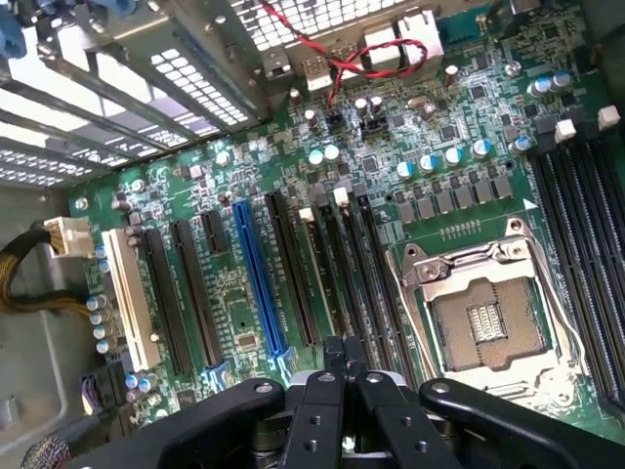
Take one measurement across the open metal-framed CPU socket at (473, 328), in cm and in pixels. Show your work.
Actual size ≈ 7.8 cm
Opposite edges: (418, 342), (561, 306)
Size in the image = √((561 − 418)² + (342 − 306)²) = 147 px
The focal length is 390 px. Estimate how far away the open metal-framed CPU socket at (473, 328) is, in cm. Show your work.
Depth = focal length × actual size ÷ size in the image = 390 × 7.8 ÷ 147 = 20.7 cm
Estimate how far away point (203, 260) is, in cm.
23.6
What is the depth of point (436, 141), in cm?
21.3
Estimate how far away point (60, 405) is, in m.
0.216
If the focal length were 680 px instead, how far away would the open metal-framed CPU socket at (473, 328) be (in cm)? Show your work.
Depth = focal length × actual size ÷ size in the image = 680 × 7.8 ÷ 147 = 36.1 cm
